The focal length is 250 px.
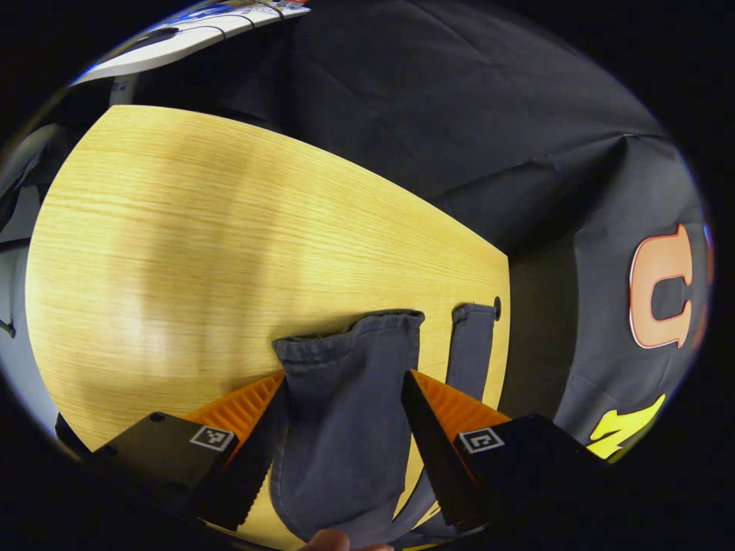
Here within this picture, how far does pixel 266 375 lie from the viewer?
126mm

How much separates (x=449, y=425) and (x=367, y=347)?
10.3cm

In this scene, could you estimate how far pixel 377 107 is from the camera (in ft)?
1.53

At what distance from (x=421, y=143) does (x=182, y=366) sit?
64.5 cm

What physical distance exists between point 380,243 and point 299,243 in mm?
81

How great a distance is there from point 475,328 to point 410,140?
0.51 metres

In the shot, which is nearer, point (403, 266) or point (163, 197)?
point (163, 197)

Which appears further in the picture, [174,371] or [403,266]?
[403,266]

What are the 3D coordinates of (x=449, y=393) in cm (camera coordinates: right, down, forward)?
(4.2, 6.7, 10.6)

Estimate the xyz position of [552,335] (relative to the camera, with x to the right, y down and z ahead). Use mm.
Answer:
(432, 154, 434)

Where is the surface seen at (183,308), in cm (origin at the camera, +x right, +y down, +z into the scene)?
(-9.2, 1.9, 9.7)

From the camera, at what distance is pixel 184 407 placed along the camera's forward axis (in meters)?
0.08

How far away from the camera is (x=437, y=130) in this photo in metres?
0.48

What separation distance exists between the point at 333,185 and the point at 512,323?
0.57 metres

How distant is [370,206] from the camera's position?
21.1cm

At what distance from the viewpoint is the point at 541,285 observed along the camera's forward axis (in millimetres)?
478

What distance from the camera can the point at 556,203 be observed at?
0.49 m

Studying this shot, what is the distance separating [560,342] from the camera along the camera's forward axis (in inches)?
16.14

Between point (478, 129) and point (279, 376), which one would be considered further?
point (478, 129)

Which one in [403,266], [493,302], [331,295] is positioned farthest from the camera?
[493,302]

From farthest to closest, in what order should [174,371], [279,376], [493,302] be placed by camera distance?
[493,302]
[279,376]
[174,371]

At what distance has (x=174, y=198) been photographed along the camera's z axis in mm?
96

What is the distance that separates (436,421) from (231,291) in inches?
4.92
